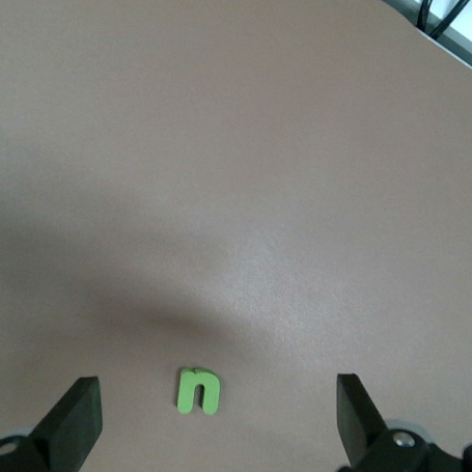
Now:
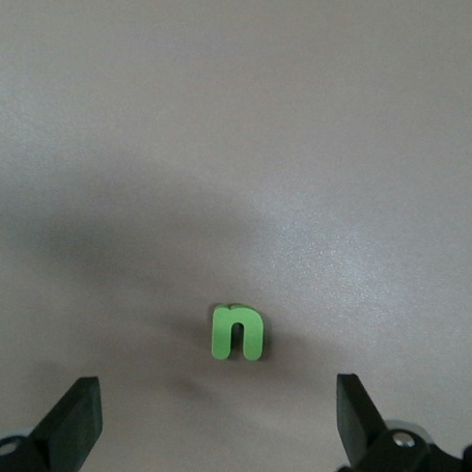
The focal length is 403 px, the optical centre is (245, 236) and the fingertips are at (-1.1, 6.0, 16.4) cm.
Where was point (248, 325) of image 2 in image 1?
[208, 387]
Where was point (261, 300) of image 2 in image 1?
[221, 362]
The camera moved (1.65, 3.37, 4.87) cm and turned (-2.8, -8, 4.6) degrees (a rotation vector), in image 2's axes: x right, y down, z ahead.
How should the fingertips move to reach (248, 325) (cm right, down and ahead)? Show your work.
Match in image 1: (208, 387)
Lens distortion: small
With the camera's turn undone = (208, 387) rotated by (2.8, 8, -4.6) degrees = (276, 365)
Shift in y = 365 - 325 = 40 px
Pixels from centre = 365 - 236 = 129 px
Depth = (focal length * move down - pixels from centre * move ahead) / shift = (403 * 3.37 - 129 * 4.87) / 40 = (1358.11 - 628.23) / 40 = 729.88 / 40 = 18.2 cm
Right of the camera = (x - centre x) * depth / focal length = (248 - 245) * 18.2 / 403 = 0.1 cm
Down from the camera = (y - centre y) * depth / focal length = (325 - 236) * 18.2 / 403 = 4.0 cm
Offset = (right, down, depth) - fingertips = (0.1, 4.0, 18.2) - (-1.1, 6.0, 16.4) = (1.2, -2.0, 1.8) cm
Would the fingertips close on that exact spot? no
